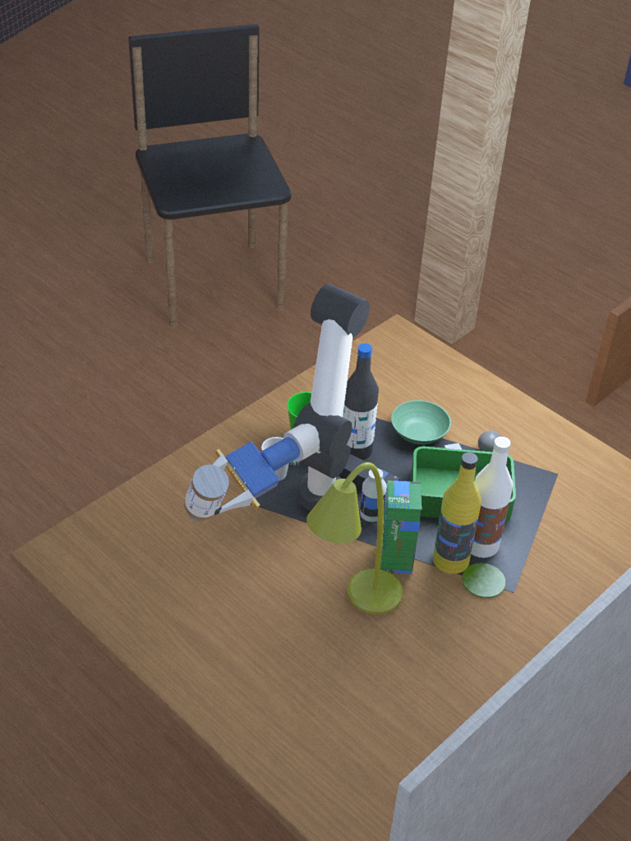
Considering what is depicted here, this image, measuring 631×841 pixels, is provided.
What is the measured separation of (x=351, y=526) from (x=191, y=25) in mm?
4205

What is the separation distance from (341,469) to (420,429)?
1.060 feet

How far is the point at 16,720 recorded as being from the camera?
291.7 centimetres

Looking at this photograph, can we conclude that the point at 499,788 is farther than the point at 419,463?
No

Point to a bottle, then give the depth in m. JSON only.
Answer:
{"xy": [458, 520], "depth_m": 2.360}

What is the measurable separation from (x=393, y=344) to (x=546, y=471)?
1.787 feet

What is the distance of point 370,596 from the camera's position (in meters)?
2.397

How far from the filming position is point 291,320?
4.100m

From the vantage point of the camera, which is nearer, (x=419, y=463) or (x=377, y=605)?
(x=377, y=605)

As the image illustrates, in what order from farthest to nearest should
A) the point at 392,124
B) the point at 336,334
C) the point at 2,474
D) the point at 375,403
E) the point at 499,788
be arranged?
the point at 392,124
the point at 2,474
the point at 375,403
the point at 336,334
the point at 499,788

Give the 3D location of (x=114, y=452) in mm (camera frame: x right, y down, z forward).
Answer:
(-605, 98, 3600)

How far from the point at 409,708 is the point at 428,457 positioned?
2.072 ft

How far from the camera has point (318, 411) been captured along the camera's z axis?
7.348 ft

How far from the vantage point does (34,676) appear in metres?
3.012

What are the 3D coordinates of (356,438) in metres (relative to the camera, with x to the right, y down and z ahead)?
(0.090, 0.041, 2.651)

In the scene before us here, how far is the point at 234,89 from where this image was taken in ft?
12.988

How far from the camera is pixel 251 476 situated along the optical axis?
2.162m

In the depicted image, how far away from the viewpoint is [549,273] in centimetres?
436.3
